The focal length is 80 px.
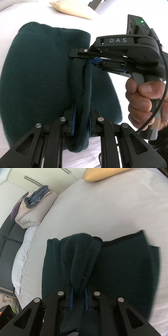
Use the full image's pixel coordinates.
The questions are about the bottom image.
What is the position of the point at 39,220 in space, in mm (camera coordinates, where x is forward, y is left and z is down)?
(914, 602, -451)

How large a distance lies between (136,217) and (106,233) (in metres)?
0.098

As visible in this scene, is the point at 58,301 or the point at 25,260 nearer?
the point at 58,301

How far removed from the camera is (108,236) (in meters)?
0.193

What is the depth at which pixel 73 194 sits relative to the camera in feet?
1.799

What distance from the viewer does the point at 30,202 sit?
2.384 ft

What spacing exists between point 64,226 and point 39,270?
0.890 feet

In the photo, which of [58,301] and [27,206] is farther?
[27,206]

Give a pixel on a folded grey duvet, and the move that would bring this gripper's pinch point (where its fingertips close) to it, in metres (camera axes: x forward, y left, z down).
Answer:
(34, 209), offset (0.687, 0.653, -0.649)

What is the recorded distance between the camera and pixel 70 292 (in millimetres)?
80

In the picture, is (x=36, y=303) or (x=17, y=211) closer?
(x=36, y=303)

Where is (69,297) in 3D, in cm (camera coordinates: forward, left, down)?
(7.2, 1.4, 4.8)

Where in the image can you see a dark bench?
[3,250]

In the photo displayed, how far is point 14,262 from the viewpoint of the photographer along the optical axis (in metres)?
0.794

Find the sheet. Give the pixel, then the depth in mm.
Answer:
[104,206], 246 mm

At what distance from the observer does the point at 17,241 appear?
105.0cm

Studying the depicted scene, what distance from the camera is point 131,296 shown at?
0.099m

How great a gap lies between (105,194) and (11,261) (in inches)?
60.25

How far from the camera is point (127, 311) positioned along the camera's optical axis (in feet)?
0.170

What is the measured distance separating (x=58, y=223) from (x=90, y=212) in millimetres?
245

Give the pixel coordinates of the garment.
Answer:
(123, 266)
